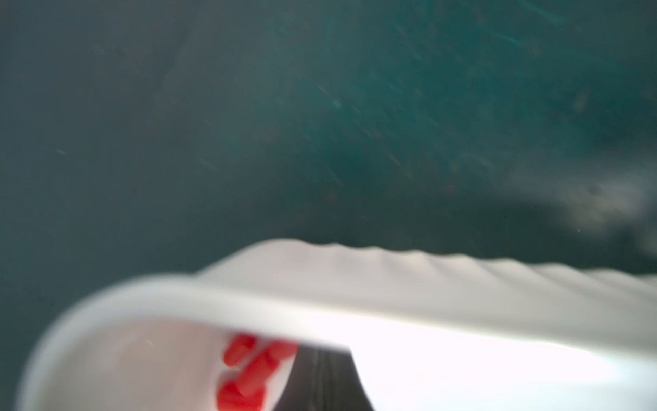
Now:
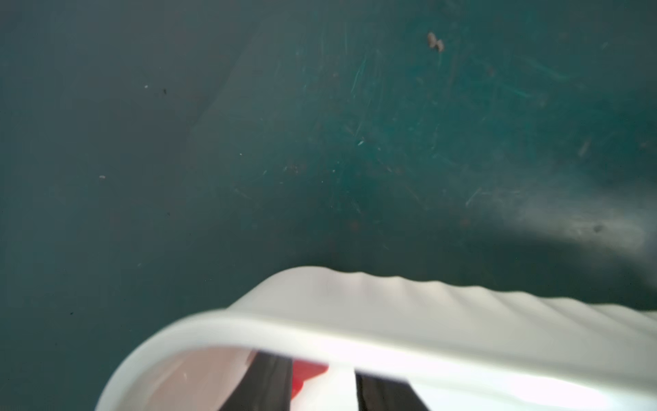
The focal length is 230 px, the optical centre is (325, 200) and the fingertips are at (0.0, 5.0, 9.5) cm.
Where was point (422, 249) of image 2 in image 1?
[406, 219]
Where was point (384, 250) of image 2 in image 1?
[365, 222]
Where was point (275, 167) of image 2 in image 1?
[245, 136]
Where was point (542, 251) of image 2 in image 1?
[532, 217]
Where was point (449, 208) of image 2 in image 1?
[433, 174]
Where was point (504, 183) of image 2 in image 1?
[492, 144]
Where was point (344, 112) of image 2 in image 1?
[317, 70]
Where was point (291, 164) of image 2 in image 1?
[263, 132]
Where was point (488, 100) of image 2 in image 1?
[475, 50]
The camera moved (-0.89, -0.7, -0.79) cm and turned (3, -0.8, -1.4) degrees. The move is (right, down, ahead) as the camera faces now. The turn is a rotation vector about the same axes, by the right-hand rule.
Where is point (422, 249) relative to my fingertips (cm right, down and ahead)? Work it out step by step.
In image 1: (406, 219)
Lens distortion: small, but non-square pixels can throw off triangulation
Estimated depth ≈ 10.1 cm
Right of the camera ≈ 4.3 cm
Down from the camera ≈ 2.0 cm
From the fingertips = (right, down, depth) - fingertips = (4.3, 2.0, 10.1) - (0.0, 5.0, 9.5) = (4.3, -3.0, 0.6) cm
If I closed now, would that point be between the fingertips? no
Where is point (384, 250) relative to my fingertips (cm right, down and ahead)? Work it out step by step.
In image 1: (365, 222)
Lens distortion: small
Corrected for the turn = (365, 222) rotated by (-3, 0.8, 1.4) degrees = (368, 235)
Disparity in x = 368 - 384 = -16 px
Pixels from centre = 368 - 325 = 43 px
Depth = (focal length · move right - pixels from centre · move ahead) / disparity = (230 · (-0.89) - 43 · (-0.79)) / (-16) = (-204.7 - (-33.97)) / (-16) = -170.73 / (-16) = 10.7 cm
Right of the camera = (x - centre x) · depth / focal length = (384 - 325) · 10.7 / 230 = 2.7 cm
Down from the camera = (y - centre y) · depth / focal length = (250 - 200) · 10.7 / 230 = 2.3 cm
From the fingertips = (right, down, depth) - fingertips = (2.7, 2.3, 10.7) - (0.0, 5.0, 9.5) = (2.7, -2.7, 1.2) cm
If I closed now, would that point be between the fingertips? no
